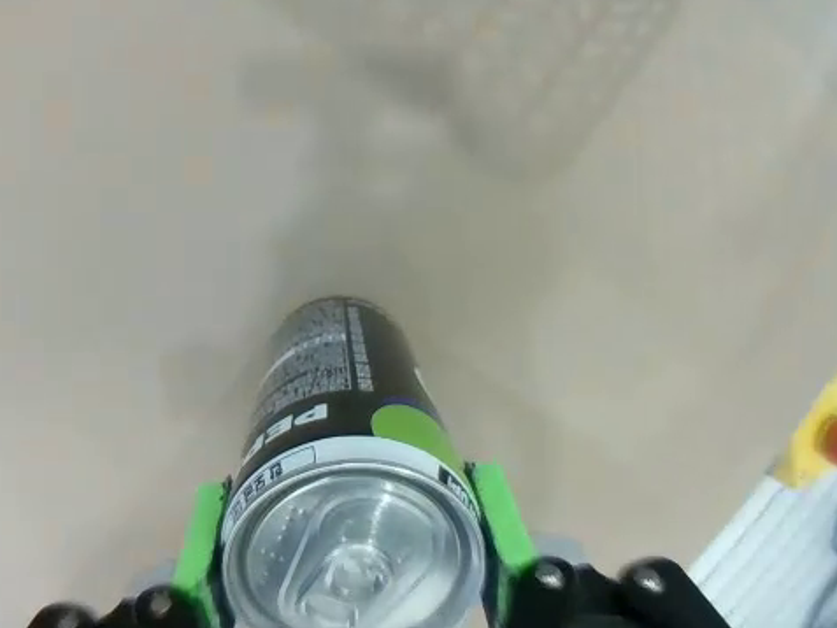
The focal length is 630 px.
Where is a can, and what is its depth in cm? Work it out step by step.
Location: (353, 541)
Endpoints: (232, 483), (469, 483)
Size in pixels = 469 − 232 = 237 px
Physical size ≈ 4.8 cm
Distance from the camera = focal length × physical size ÷ size in pixels = 630 × 4.8 ÷ 237 = 12.8 cm
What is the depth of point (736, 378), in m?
0.262
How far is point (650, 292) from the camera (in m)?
0.253
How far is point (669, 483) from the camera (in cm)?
27.1
